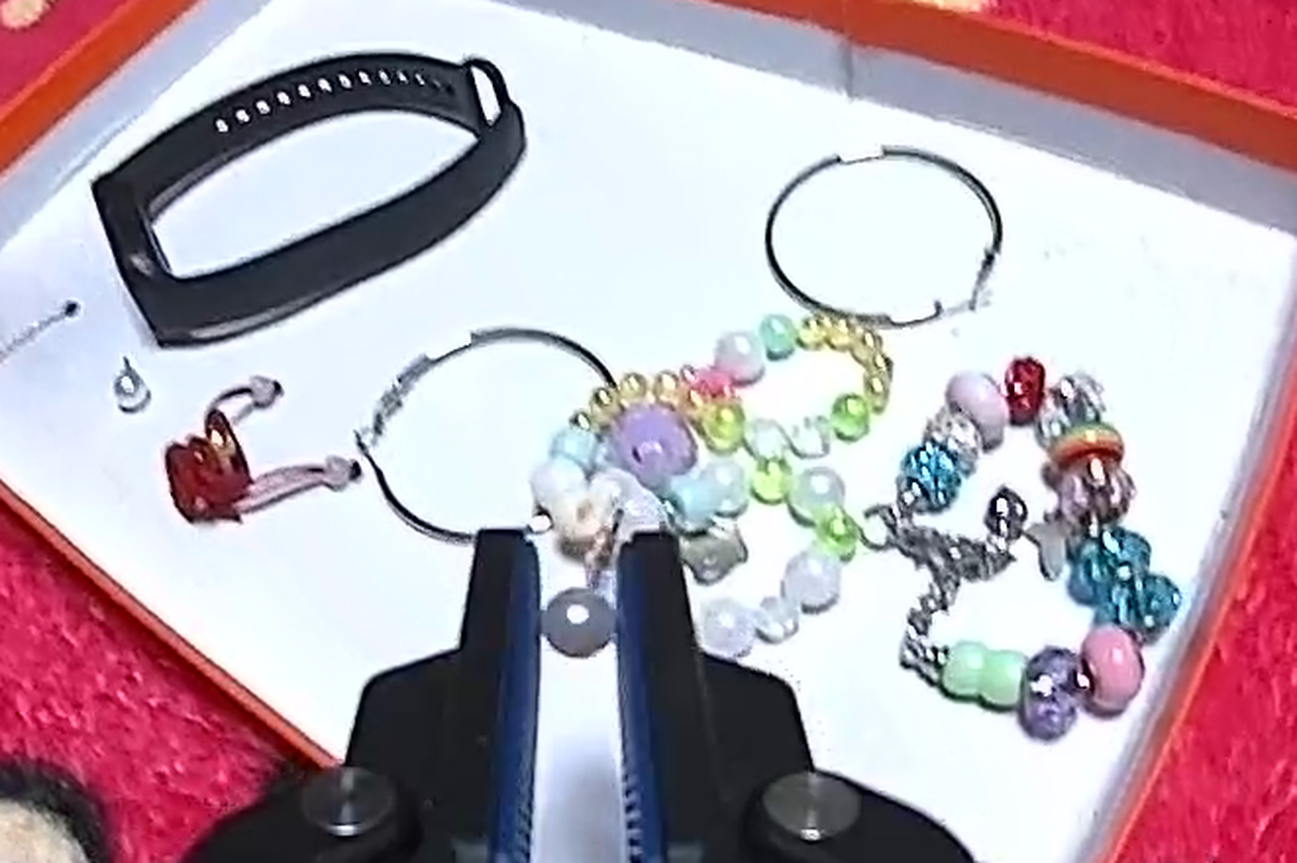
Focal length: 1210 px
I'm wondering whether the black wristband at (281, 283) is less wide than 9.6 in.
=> Yes
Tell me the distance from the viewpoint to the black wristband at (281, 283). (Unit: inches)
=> Approx. 10.1 in
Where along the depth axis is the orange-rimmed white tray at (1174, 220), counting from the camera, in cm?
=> Approx. 23.1 cm
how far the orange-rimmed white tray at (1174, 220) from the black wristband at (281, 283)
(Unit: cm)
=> Approx. 19.1 cm
